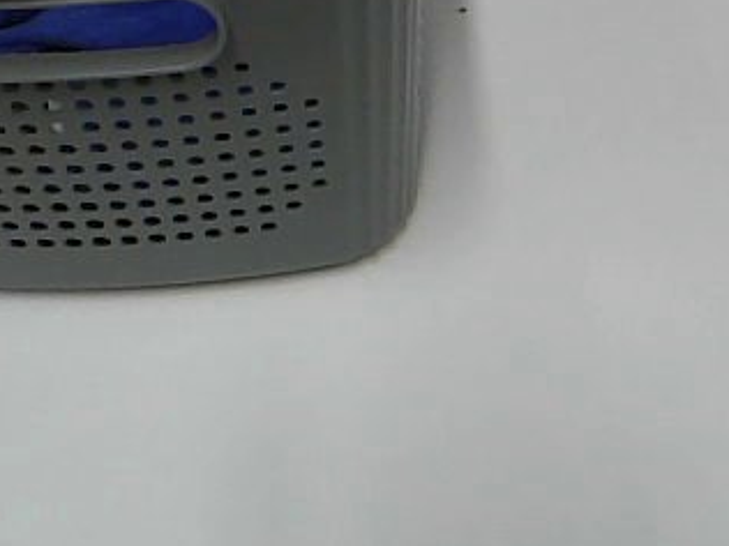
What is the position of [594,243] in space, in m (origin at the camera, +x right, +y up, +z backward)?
(0.094, 0.012, -0.466)

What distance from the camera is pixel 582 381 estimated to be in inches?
16.78

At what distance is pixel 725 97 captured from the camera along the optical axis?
1.681 feet

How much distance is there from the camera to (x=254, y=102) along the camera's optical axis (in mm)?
374

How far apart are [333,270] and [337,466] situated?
88 millimetres

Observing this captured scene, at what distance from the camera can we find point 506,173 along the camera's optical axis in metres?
0.491

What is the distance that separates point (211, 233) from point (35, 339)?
0.085 m

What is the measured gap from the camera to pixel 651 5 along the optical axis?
0.554 meters

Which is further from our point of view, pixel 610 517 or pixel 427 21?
pixel 427 21

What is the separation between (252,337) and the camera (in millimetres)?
447

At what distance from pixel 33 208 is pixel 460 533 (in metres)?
0.191

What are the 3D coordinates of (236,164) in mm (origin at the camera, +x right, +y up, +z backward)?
(-45, 38, -398)

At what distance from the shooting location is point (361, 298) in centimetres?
45.5

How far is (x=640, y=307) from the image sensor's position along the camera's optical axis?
1.460ft

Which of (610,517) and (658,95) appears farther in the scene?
(658,95)

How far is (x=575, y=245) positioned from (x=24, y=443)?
0.228 meters

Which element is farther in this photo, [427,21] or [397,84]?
[427,21]

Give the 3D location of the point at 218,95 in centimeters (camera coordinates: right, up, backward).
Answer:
(-4.8, 5.8, -37.0)

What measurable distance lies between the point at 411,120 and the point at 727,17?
0.683 feet

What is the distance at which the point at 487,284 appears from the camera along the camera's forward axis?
45.6cm

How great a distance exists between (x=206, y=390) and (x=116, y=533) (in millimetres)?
62
